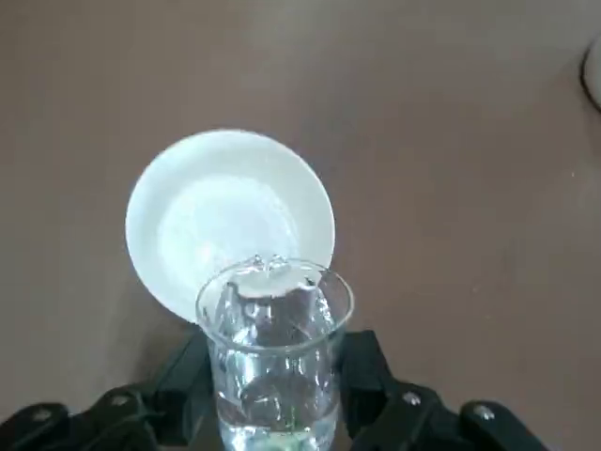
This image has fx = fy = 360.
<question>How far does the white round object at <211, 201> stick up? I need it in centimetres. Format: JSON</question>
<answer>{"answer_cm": 4.5}</answer>
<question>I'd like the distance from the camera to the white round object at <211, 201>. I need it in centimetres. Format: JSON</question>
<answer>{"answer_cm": 24.0}</answer>
